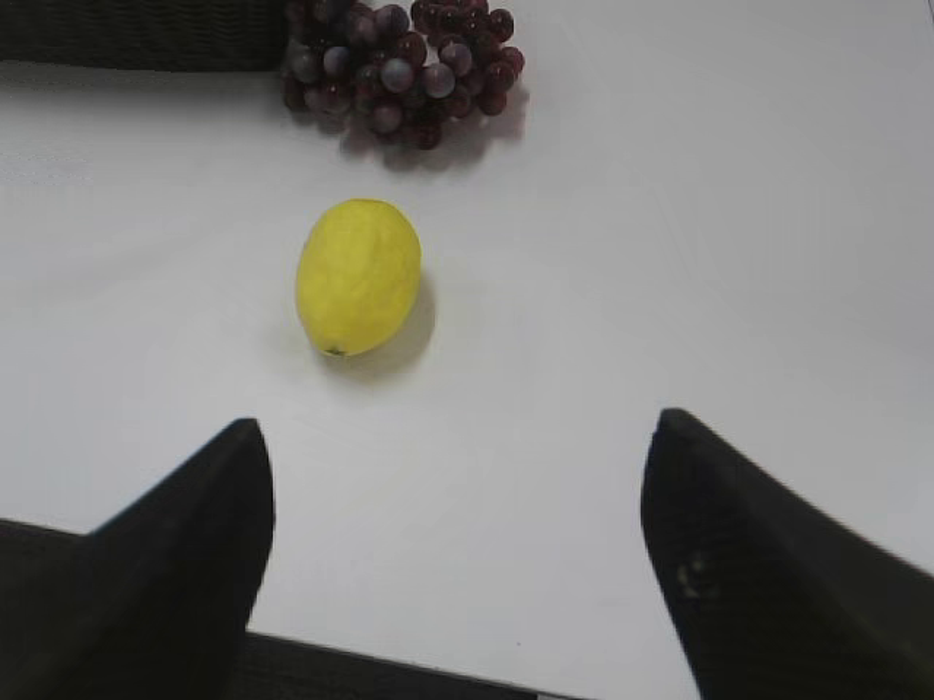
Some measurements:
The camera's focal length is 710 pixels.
(1) I'm about to grab the yellow lemon. How wide is it, in centimetres?
Solution: The yellow lemon: about 5.6 cm.
